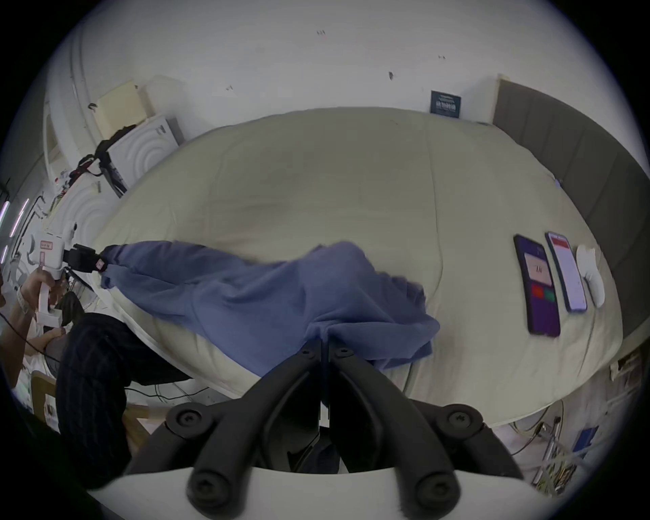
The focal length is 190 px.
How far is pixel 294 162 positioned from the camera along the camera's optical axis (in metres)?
0.40

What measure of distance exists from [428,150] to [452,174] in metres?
0.11

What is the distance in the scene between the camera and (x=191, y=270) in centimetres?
23.4

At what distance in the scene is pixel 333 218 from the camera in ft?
0.90

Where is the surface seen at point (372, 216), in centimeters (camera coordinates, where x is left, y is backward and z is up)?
(-6.8, -26.8, 6.3)

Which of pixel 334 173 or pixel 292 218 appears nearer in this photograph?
pixel 292 218

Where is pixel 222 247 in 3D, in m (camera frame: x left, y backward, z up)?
(0.159, -0.271, 0.020)

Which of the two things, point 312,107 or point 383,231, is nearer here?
point 383,231

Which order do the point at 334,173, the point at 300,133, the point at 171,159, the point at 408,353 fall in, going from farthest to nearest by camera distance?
the point at 171,159 → the point at 300,133 → the point at 334,173 → the point at 408,353

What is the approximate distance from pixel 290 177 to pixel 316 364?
35.7 cm

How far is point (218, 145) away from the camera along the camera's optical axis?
0.64 meters

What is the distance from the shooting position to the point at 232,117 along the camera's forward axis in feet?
3.22

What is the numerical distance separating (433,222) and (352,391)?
25.9cm

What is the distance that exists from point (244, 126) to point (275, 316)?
1.07 metres

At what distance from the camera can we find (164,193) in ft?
1.52

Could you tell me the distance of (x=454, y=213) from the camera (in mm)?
253

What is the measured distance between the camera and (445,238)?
230 mm

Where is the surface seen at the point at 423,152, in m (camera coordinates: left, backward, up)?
(-0.232, -0.372, 0.256)

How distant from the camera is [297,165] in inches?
15.33

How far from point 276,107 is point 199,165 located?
28.41 inches

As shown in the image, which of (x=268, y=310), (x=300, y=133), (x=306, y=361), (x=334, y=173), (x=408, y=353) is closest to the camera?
(x=306, y=361)

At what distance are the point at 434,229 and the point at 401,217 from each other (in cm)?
5.1

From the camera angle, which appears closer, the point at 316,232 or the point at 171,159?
the point at 316,232
